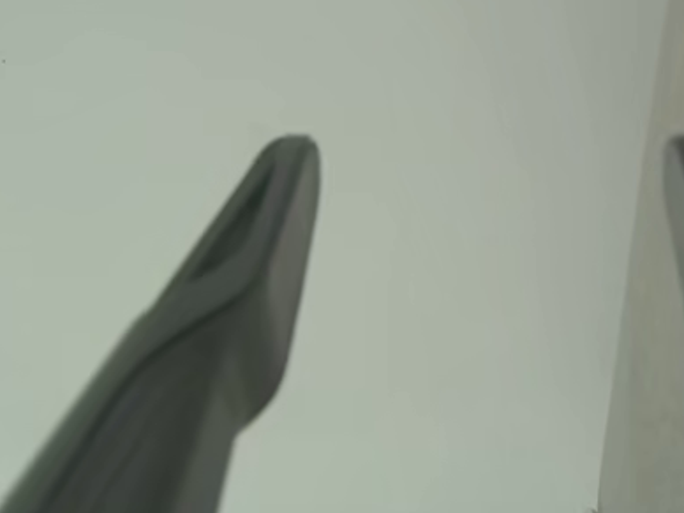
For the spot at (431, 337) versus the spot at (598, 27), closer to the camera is the spot at (598, 27).
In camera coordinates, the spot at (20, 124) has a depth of 0.761 m.
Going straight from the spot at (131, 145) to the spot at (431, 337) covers 0.356 m.
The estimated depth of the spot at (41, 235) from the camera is 0.849 m.
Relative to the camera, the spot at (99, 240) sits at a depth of 0.847 m.
